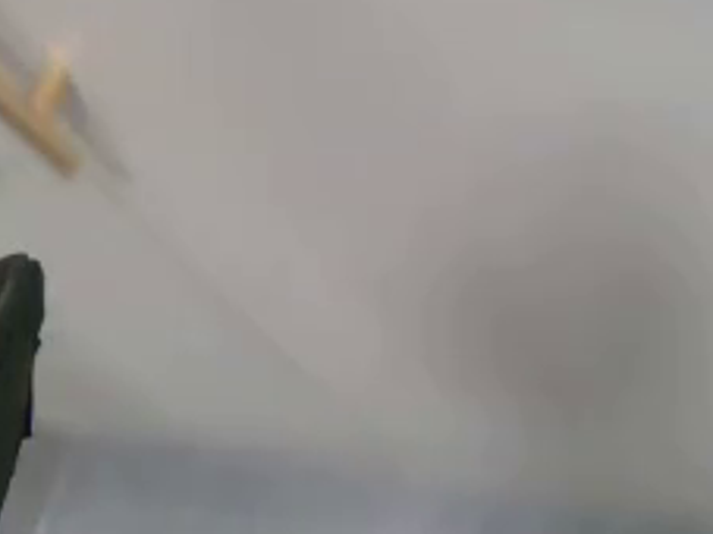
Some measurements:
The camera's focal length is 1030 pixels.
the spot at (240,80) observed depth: 0.38 m
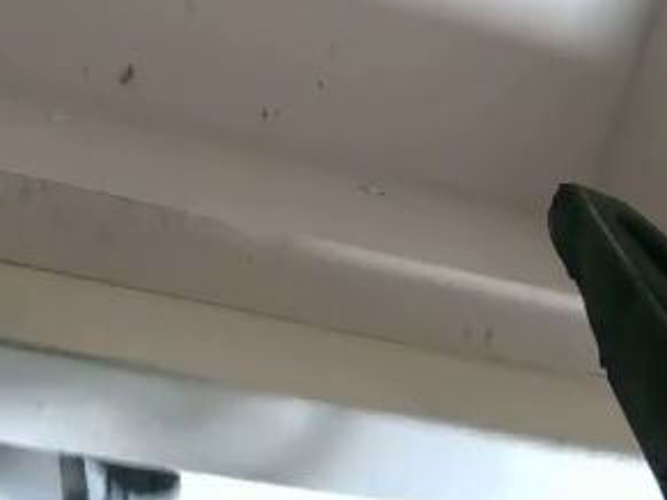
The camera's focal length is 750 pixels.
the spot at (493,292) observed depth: 0.17 m
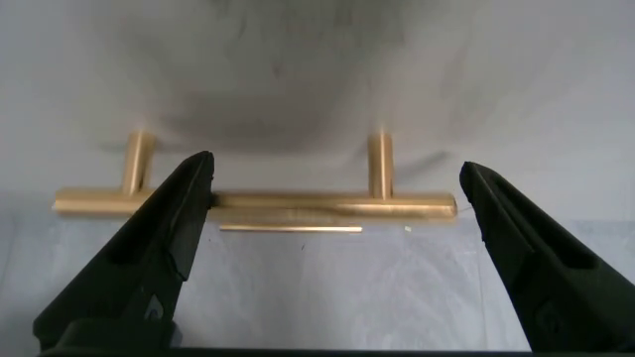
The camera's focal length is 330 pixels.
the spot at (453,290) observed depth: 0.50 m
